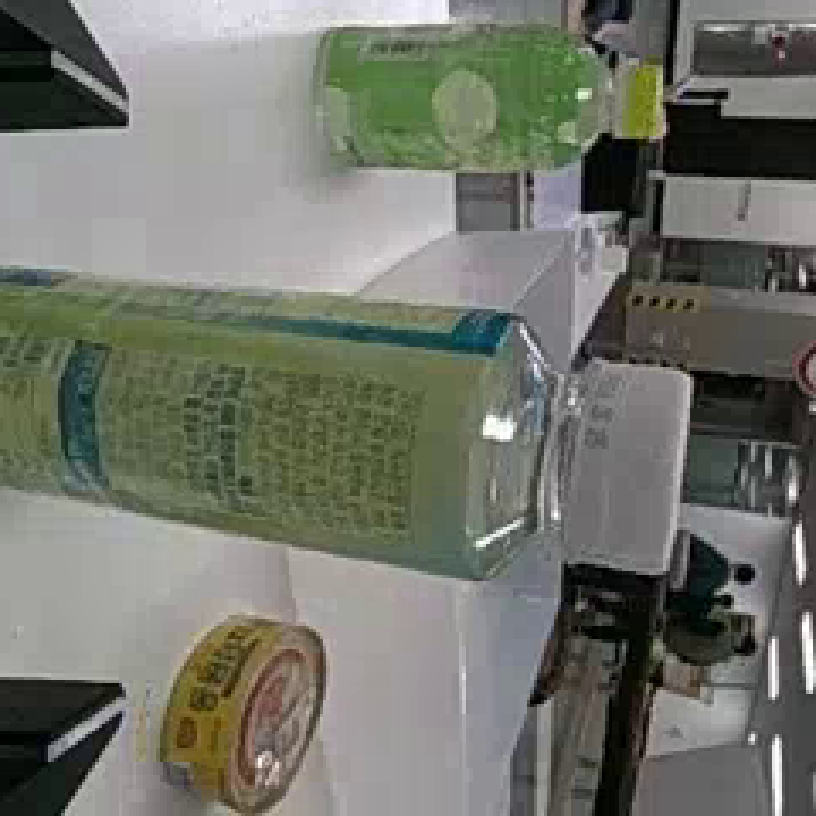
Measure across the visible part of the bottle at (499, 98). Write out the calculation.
True size ≈ 12.9 cm
Edge pixels: (321, 98), (610, 98)
Size in pixels = 610 - 321 = 289 px
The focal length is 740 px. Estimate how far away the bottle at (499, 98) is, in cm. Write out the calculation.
Depth = focal length * true size / size in pixels = 740 * 12.9 / 289 = 33.0 cm
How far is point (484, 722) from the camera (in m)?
0.534
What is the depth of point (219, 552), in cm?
30.2
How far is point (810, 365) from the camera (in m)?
4.646
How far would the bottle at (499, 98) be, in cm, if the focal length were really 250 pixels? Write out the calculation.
Depth = focal length * true size / size in pixels = 250 * 12.9 / 289 = 11.2 cm
